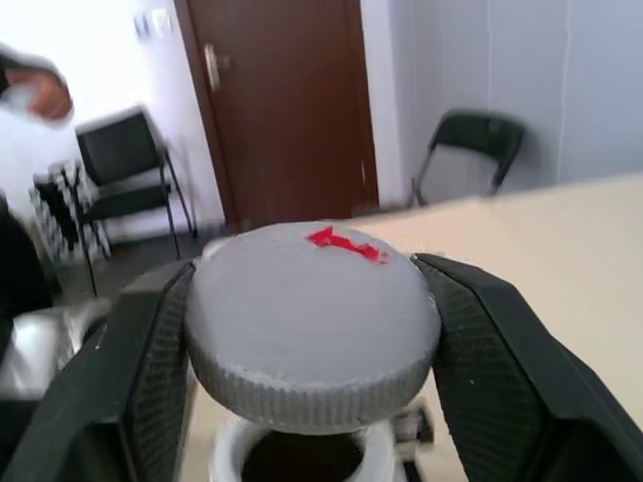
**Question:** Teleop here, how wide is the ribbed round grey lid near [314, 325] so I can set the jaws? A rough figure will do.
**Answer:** Approximately 0.05m

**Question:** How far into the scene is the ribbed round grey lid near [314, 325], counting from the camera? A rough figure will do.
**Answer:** Approximately 0.08m

